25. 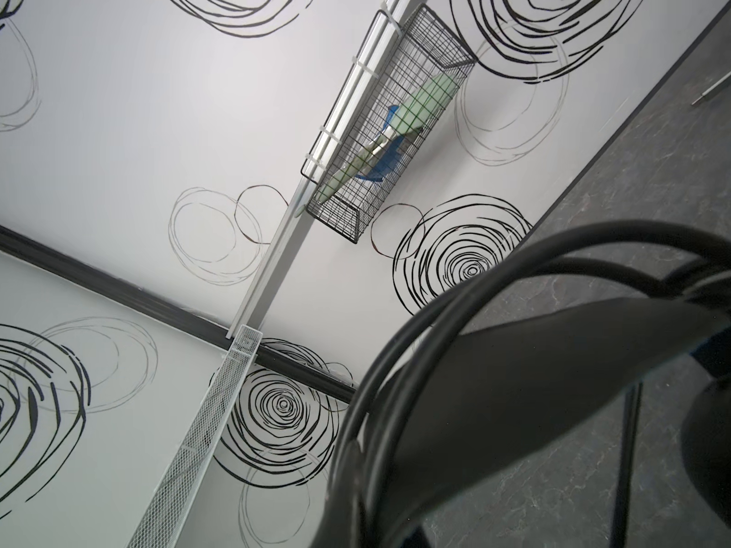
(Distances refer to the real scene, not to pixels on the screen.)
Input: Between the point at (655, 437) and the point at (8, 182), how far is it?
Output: 41.6 in
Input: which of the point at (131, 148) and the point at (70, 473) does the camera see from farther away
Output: the point at (131, 148)
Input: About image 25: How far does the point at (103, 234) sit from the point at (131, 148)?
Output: 7.7 in
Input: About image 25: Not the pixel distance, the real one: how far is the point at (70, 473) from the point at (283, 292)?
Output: 17.0 in
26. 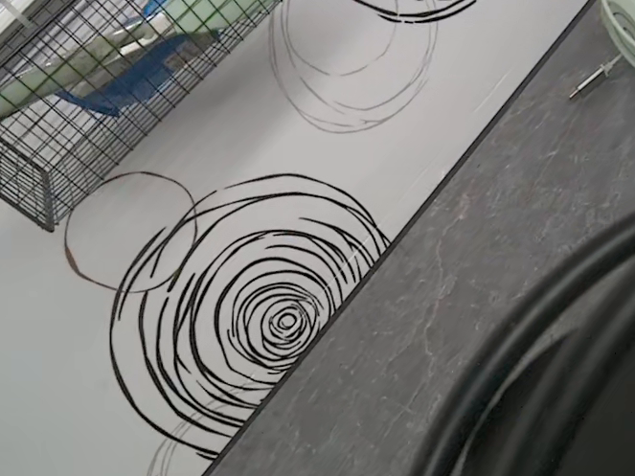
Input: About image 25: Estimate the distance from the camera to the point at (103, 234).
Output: 25.6 in
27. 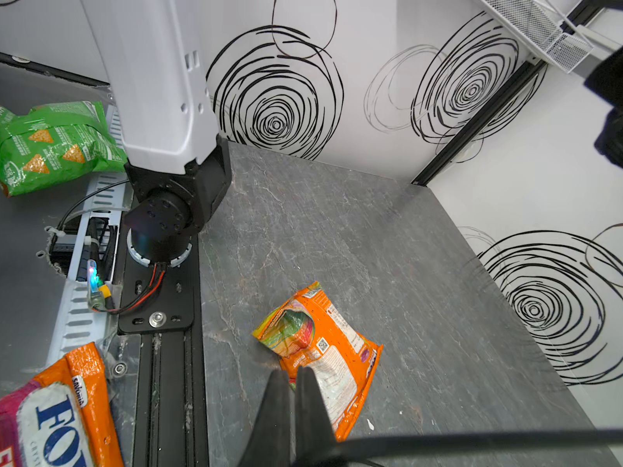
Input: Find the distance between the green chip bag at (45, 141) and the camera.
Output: 10.1 in
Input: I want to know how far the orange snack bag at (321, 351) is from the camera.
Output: 11.3 in
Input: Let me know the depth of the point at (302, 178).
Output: 21.6 in
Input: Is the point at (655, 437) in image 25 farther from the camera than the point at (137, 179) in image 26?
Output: no
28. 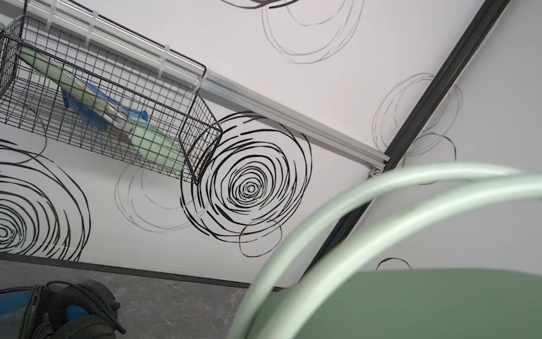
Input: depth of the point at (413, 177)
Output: 3.1 in
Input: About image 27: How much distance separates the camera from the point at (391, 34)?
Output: 20.7 in
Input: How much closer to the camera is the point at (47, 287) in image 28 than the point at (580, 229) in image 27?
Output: 6.0 in
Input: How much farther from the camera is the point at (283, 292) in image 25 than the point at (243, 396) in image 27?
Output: 18.1 in
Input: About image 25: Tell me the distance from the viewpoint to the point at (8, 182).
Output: 23.4 in
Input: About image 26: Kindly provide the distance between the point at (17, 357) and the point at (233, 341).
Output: 7.8 in
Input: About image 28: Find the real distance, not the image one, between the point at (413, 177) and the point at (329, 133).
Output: 26.6 in
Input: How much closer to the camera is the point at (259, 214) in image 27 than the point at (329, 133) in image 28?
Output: 12.5 in
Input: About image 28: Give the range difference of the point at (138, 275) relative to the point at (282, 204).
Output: -5.4 in
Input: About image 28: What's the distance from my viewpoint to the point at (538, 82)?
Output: 27.1 in
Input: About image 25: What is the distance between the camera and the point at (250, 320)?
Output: 29.9 in
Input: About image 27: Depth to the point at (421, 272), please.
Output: 22.0 in
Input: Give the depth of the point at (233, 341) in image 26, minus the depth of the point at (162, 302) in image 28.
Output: 5.2 in
